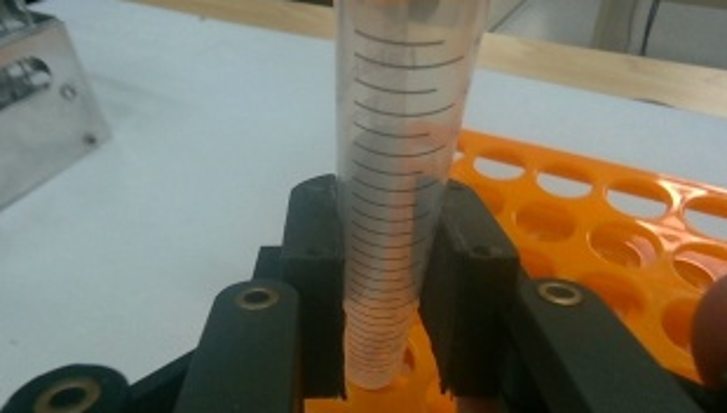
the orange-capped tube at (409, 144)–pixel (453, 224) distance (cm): 2
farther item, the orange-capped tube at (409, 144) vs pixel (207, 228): pixel (207, 228)
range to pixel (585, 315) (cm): 7
